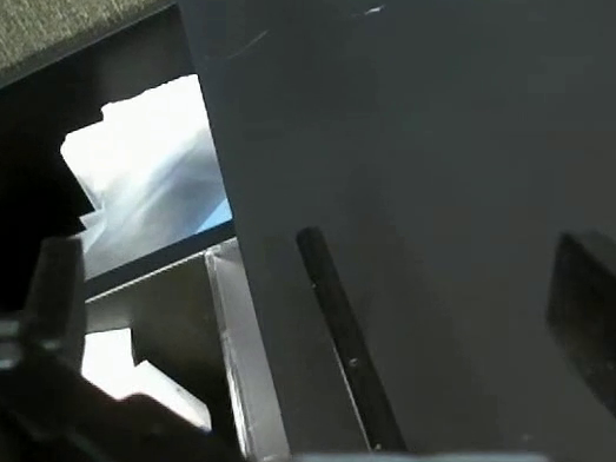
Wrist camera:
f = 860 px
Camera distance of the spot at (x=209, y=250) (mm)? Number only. 497
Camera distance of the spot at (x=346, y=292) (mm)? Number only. 387
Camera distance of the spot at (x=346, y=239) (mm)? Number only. 413
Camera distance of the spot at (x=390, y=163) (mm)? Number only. 444
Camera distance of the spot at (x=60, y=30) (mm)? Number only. 861
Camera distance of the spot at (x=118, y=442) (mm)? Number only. 89
